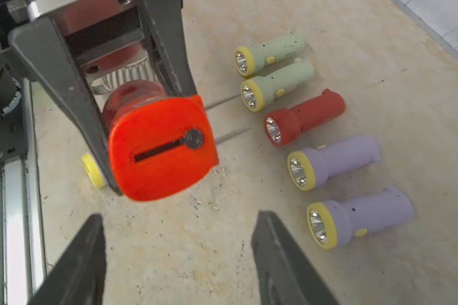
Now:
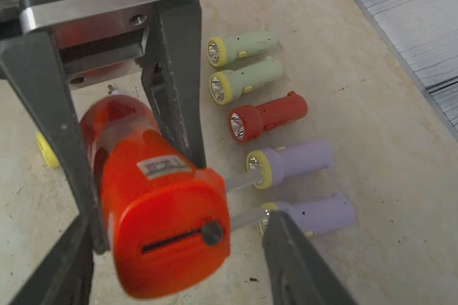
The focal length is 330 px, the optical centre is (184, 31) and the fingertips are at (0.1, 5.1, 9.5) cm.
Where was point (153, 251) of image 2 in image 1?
[145, 159]
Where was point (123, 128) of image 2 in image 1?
[133, 97]
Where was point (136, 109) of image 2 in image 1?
[146, 85]
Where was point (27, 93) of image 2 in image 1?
[38, 67]
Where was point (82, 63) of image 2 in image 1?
[93, 53]
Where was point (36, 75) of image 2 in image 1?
[43, 50]
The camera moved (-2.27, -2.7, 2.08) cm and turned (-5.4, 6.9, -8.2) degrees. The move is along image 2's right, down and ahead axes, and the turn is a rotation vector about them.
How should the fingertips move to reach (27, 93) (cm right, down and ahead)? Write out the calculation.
In image 1: (38, 67)
Lens distortion: small
Corrected for the turn = (38, 67) rotated by (5.4, -6.9, 8.2) degrees = (-14, 12)
Disparity in y = 12 - 93 = -81 px
Pixels from centre = 12 - 31 = -19 px
Depth = (focal length · move down - pixels from centre · move ahead) / disparity = (330 · (-2.7) - (-19) · 2.08) / (-81) = (-891 - (-39.52)) / (-81) = -851.48 / (-81) = 10.5 cm
Right of the camera ≈ -5.0 cm
Down from the camera ≈ 1.8 cm
From the fingertips = (right, down, depth) - fingertips = (-5.0, 1.8, 10.5) - (0.1, 5.1, 9.5) = (-5.1, -3.3, 1.0) cm
Between the fingers? no
